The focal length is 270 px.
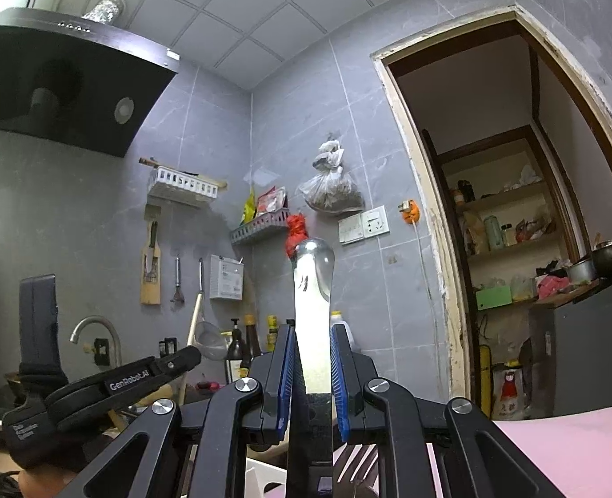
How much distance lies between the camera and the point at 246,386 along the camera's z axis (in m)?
0.07

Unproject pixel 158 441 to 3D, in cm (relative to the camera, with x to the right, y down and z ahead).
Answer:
(-3.8, 4.9, 4.9)

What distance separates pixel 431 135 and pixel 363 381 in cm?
225.2

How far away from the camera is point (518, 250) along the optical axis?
1512mm

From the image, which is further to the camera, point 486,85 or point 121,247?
point 486,85

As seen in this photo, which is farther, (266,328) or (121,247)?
(266,328)

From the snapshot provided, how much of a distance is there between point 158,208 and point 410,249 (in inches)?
33.96

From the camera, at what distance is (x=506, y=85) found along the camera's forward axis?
1.18 metres

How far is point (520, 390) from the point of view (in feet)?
3.43

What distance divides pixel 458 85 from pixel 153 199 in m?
1.80

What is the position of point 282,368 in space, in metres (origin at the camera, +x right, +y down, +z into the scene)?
(-0.008, 0.041, 0.089)

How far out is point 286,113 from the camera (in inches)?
47.57

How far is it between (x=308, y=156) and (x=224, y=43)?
0.84 m

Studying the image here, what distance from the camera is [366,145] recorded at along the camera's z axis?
894 millimetres

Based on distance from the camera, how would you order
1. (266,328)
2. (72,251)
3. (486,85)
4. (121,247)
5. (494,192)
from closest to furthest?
(72,251), (121,247), (266,328), (486,85), (494,192)

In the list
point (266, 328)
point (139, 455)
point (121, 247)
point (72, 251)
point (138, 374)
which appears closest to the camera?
point (139, 455)

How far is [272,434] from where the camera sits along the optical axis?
0.06 meters

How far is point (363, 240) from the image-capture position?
33.37 inches

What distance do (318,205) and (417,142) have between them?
389 mm

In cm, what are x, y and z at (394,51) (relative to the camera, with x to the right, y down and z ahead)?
(36.1, -82.0, 87.3)

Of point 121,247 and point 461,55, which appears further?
point 461,55

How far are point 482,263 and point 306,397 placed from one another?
2036 mm

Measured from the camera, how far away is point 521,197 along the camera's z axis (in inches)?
60.31
